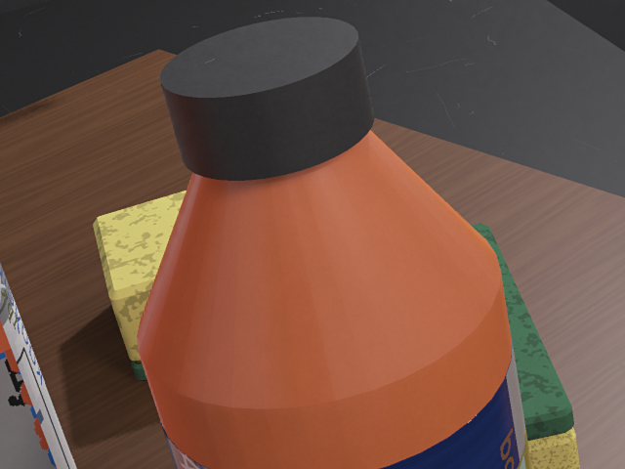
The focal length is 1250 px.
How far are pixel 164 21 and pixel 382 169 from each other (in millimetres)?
522

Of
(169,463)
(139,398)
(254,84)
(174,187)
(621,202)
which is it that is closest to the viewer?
(254,84)

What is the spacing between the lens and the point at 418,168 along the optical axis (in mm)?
458

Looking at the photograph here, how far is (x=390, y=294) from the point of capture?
181mm

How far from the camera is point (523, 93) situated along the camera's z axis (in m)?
0.50

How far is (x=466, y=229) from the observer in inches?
7.85

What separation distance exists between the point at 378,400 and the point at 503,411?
2.8 cm

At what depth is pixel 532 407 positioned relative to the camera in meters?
0.26

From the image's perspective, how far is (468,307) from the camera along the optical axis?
18.7 cm

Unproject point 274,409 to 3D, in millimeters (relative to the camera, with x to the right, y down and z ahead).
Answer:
(-5, 25, 179)

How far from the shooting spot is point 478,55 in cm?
55.0

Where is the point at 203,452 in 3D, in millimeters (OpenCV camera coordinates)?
(-17, 33, 191)

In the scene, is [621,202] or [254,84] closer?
[254,84]

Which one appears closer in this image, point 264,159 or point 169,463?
point 264,159

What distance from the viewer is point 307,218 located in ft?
0.59

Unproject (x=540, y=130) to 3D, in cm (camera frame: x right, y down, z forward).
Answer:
(8.6, -3.9, 47.0)

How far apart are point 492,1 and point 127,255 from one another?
0.30 metres

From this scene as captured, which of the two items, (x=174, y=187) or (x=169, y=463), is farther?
(x=174, y=187)

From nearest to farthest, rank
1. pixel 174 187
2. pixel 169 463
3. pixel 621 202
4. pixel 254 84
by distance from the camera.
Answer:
pixel 254 84
pixel 169 463
pixel 621 202
pixel 174 187

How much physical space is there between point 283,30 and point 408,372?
0.182 feet

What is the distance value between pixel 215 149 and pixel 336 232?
2.1 cm

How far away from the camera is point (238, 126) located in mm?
174

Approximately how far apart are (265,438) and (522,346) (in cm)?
11.5
